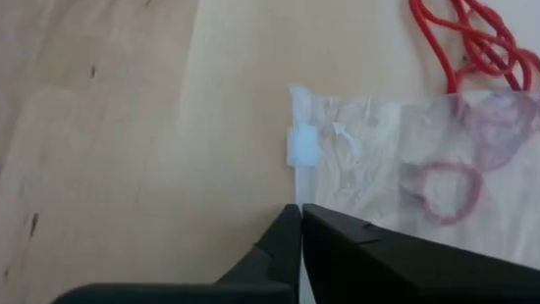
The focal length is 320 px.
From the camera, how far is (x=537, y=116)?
15.7 cm

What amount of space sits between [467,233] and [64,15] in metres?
0.173

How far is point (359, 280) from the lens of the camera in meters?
0.062

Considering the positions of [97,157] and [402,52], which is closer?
[97,157]

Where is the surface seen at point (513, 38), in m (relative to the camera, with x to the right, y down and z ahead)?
(0.123, -0.057, 0.161)

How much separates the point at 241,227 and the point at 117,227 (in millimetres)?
38

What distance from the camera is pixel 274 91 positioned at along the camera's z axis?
120 mm

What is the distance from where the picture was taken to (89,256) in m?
0.090

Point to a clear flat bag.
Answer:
(415,170)

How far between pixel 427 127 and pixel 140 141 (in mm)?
116

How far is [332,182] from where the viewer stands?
0.119 metres

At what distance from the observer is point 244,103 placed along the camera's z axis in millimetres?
116

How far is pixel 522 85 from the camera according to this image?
0.161m

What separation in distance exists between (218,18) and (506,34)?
0.144m

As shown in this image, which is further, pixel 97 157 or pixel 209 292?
pixel 97 157

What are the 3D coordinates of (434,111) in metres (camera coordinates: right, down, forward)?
(0.073, -0.018, 0.141)

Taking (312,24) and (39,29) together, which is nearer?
(39,29)

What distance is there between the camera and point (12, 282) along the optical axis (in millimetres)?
84
